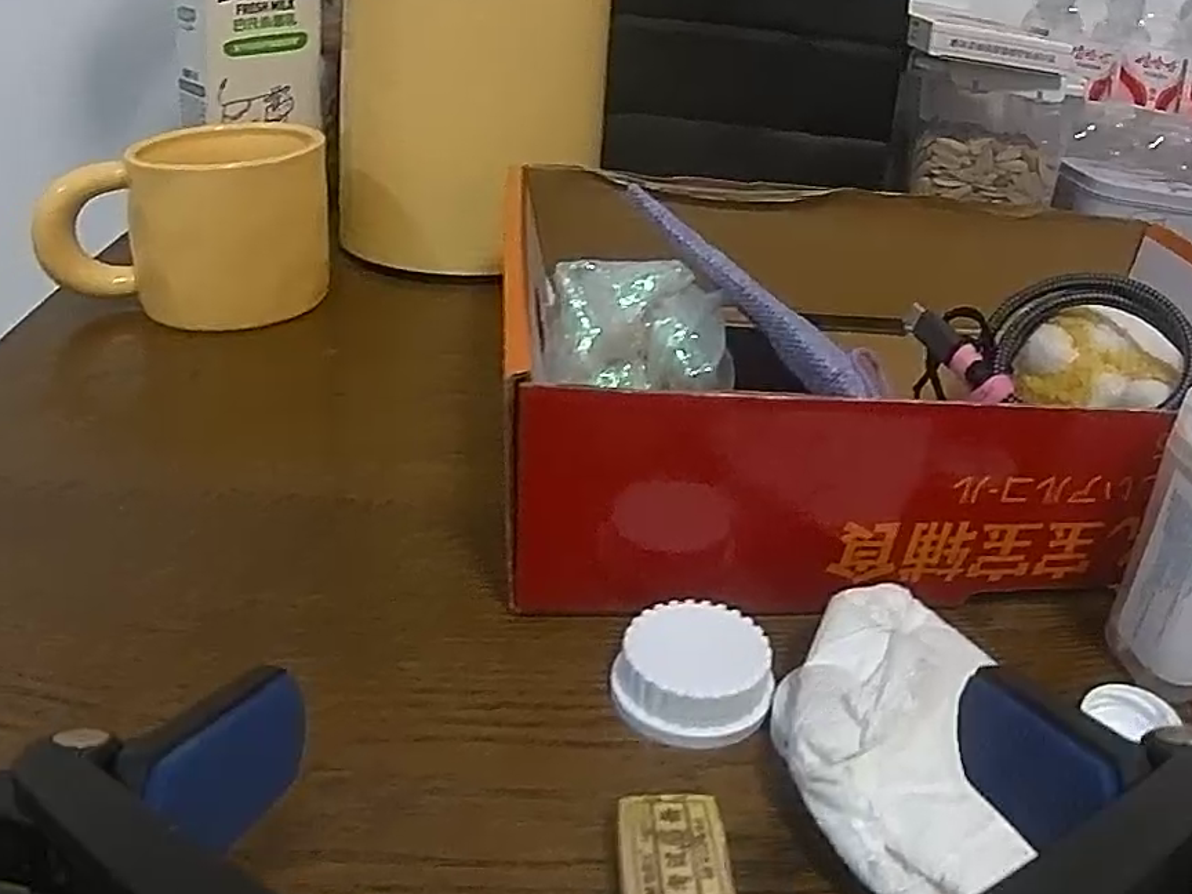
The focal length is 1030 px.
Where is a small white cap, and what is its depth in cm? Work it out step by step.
Position in the image: (689, 679)
Endpoints: (615, 661), (773, 687)
Span in pixels = √((773 − 615)² + (687 − 661)²) = 160 px
Physical span ≈ 3.8 cm
Distance = focal length × physical span ÷ span in pixels = 1030 × 3.8 ÷ 160 = 24.5 cm
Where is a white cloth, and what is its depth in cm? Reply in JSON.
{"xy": [864, 722], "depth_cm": 21.6}
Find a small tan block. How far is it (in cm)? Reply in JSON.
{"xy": [673, 853], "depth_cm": 19.5}
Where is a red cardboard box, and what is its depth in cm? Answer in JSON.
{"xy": [758, 498], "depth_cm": 26.2}
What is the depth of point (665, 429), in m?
0.249
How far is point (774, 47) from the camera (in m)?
0.599
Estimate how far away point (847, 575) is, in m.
0.280
